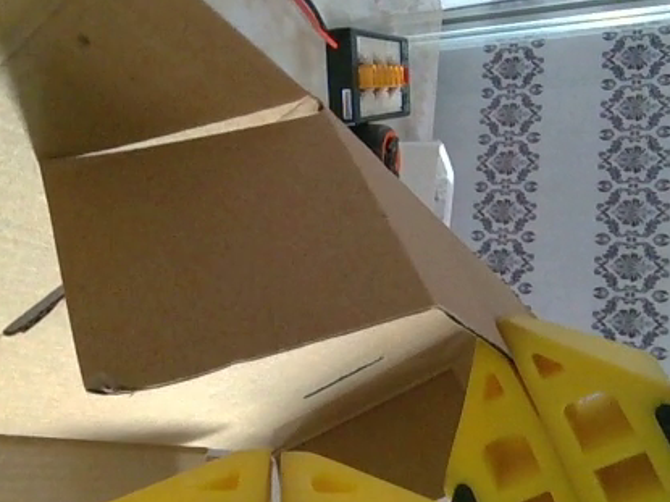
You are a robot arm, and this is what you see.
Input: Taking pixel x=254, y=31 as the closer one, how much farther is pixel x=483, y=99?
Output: 44.7 centimeters more distance.
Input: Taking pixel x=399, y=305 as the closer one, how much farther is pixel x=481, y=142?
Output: 68.0 centimeters more distance.
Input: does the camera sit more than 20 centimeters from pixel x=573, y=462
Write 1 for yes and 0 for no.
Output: 0
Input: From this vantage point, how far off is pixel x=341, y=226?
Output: Roughly 11.8 centimeters from the viewpoint.
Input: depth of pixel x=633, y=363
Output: About 13.8 centimeters.
